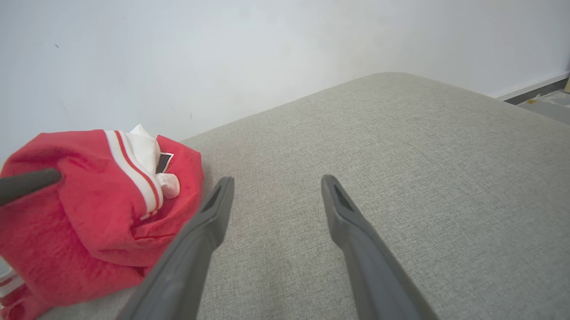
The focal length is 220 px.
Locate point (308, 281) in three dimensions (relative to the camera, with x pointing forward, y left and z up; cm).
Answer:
(15.2, -1.5, -7.3)

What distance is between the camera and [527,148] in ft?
0.621

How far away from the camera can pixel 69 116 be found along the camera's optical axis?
1.711 ft

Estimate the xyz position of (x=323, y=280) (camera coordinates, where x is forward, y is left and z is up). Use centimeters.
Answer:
(15.0, -2.5, -7.2)

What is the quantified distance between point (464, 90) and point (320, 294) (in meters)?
0.347

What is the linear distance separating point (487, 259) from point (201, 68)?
0.611 m

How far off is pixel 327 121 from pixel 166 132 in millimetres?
478

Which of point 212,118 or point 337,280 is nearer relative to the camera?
point 337,280

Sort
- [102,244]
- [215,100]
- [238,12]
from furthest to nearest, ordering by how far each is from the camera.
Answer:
[215,100] → [238,12] → [102,244]

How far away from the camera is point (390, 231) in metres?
0.164

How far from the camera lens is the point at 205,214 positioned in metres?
0.087

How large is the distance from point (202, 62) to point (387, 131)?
477 mm

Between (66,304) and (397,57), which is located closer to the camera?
(66,304)

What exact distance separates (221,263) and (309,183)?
0.108 meters

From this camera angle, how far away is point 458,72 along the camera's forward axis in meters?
0.656

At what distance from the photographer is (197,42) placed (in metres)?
0.500

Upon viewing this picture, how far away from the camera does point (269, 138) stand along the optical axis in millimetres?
313

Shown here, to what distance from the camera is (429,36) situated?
584 mm

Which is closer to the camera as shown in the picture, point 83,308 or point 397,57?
point 83,308

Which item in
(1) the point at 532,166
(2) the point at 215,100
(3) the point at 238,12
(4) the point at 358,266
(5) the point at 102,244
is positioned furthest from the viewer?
(2) the point at 215,100

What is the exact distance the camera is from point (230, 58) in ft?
1.742

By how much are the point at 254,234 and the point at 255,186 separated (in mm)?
61

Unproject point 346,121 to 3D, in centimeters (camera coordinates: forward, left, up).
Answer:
(29.7, -8.0, 7.6)
